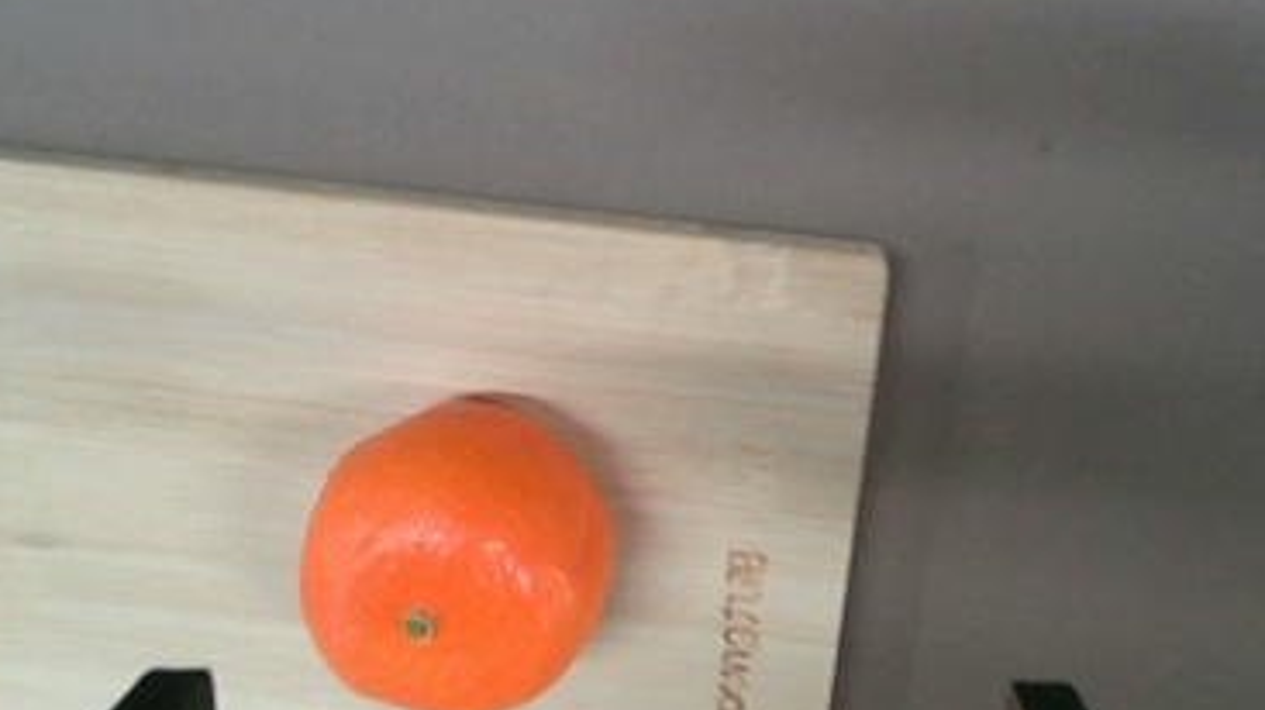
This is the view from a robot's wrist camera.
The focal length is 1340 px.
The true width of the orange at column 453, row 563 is 75 millimetres.
